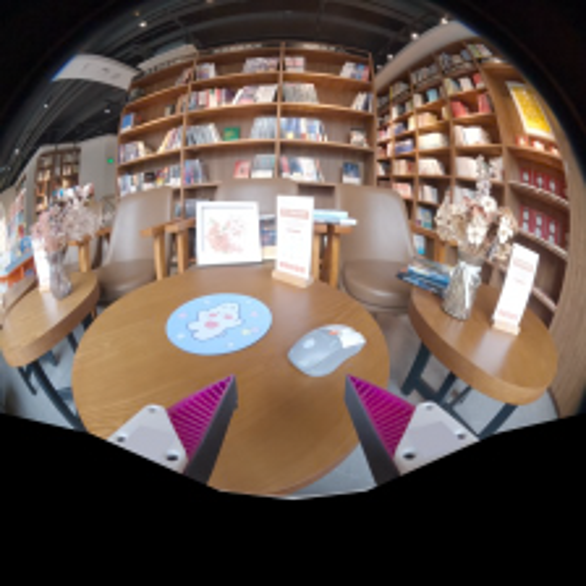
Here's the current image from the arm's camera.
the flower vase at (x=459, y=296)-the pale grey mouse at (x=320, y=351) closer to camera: The pale grey mouse.
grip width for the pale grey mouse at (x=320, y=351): 0.07 meters.
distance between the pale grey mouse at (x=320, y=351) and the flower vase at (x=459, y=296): 0.37 meters.
